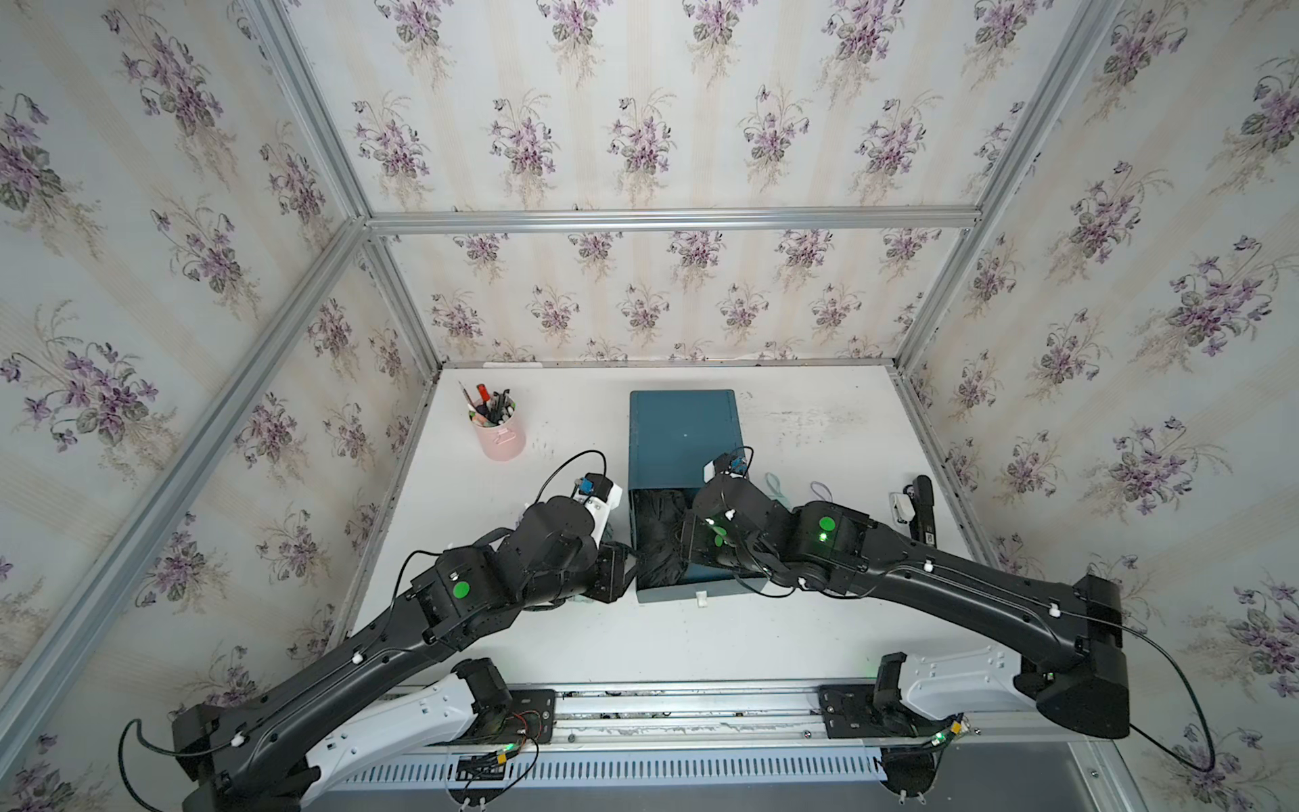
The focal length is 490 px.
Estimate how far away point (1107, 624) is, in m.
0.399
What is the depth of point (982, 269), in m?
1.005
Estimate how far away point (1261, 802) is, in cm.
57.0
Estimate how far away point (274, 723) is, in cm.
40.2
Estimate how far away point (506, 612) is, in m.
0.473
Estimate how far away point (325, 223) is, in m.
0.868
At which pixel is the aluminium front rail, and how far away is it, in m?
(580, 718), 0.762 m
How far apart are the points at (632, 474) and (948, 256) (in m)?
0.832
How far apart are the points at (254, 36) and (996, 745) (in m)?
1.503
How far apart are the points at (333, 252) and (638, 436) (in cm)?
62.3
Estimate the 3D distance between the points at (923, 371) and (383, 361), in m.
1.254
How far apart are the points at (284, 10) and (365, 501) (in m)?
0.813
